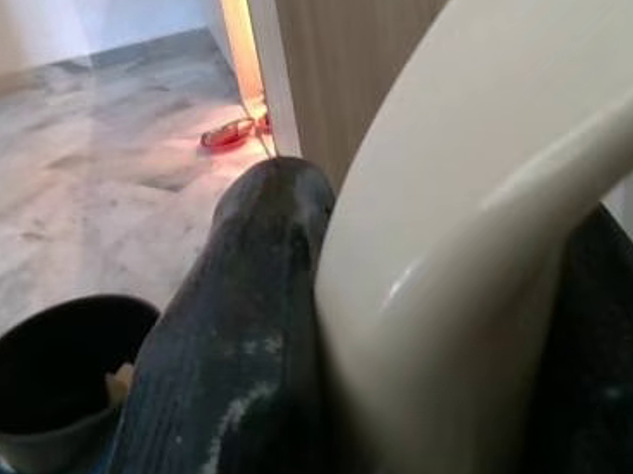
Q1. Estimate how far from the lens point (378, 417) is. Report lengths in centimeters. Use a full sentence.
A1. From where the picture was taken, point (378, 417) is about 6.3 centimeters away.

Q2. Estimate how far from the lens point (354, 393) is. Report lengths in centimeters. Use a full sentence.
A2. From where the picture was taken, point (354, 393) is about 6.4 centimeters away.

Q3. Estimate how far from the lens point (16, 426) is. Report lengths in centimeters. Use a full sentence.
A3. From where the picture was taken, point (16, 426) is about 99.7 centimeters away.

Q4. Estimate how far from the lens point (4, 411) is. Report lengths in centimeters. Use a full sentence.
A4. From where the picture was taken, point (4, 411) is about 98.0 centimeters away.

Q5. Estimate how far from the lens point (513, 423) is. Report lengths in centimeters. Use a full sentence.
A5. From where the picture was taken, point (513, 423) is about 6.5 centimeters away.

